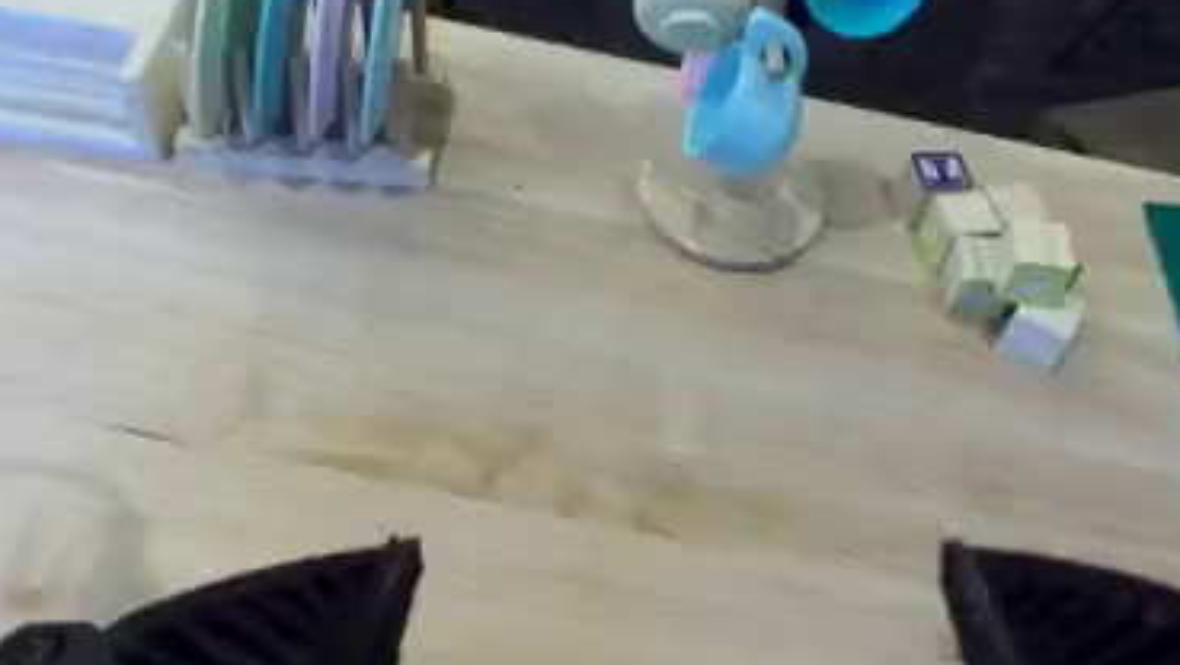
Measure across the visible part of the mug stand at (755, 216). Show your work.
Physical size ≈ 9.6 cm
Opposite edges: (645, 210), (824, 221)
Size in pixels = sqrt((824 - 645)^2 + (221 - 210)^2) = 179 px
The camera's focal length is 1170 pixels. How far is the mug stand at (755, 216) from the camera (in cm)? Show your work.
Depth = focal length * physical size / size in pixels = 1170 * 9.6 / 179 = 62.7 cm
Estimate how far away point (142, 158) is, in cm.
59.0
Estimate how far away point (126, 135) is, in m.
0.585
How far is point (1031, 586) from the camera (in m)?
0.159
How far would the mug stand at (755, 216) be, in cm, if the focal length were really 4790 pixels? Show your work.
Depth = focal length * physical size / size in pixels = 4790 * 9.6 / 179 = 256.9 cm
